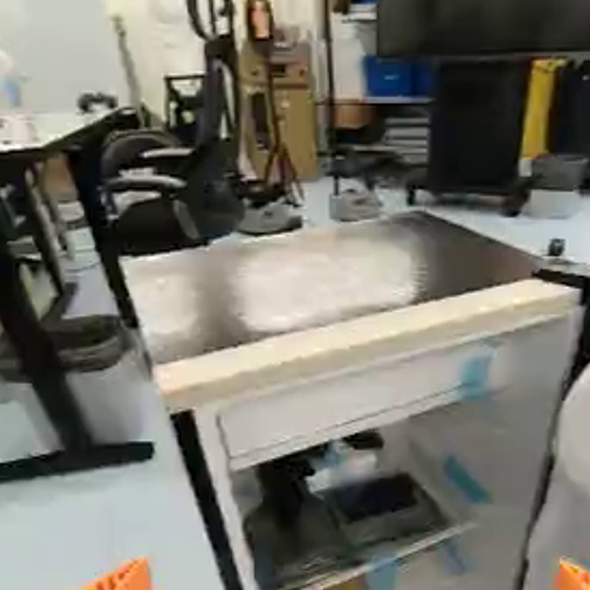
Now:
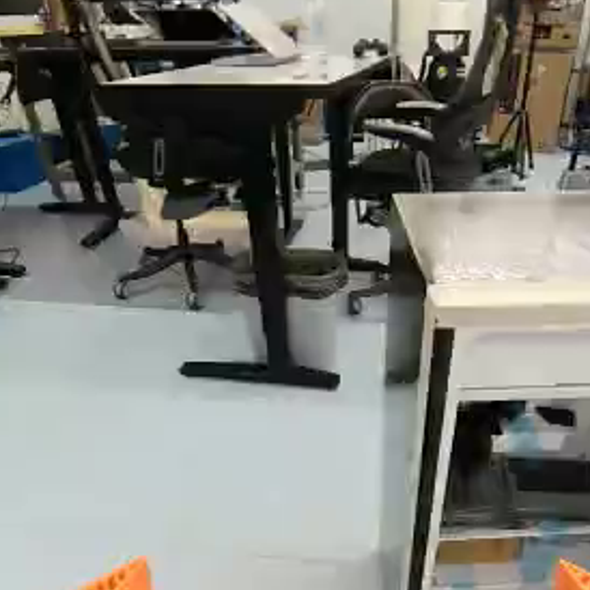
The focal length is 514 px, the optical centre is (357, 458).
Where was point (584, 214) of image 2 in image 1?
[315, 259]
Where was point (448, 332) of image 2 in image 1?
[187, 415]
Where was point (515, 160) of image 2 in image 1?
[285, 191]
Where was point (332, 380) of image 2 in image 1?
[145, 449]
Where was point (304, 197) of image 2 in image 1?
[74, 257]
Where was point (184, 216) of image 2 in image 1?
out of view
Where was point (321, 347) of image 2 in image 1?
[124, 417]
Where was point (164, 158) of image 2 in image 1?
out of view
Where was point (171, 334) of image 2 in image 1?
out of view
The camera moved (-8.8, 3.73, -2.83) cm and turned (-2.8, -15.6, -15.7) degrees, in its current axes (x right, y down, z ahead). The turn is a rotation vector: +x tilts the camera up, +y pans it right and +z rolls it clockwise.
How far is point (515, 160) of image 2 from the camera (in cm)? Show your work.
Same point in image 1: (285, 191)
Lens distortion: small
With the camera's turn undone = (285, 191) rotated by (2.8, 15.6, 15.7) degrees = (507, 163)
Disparity in x = 507 - 515 = -8 px, too small to triangulate
Depth ≈ 385.3 cm
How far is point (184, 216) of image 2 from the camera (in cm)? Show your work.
Same point in image 1: out of view, so can't triangulate
Depth ≈ 207.0 cm
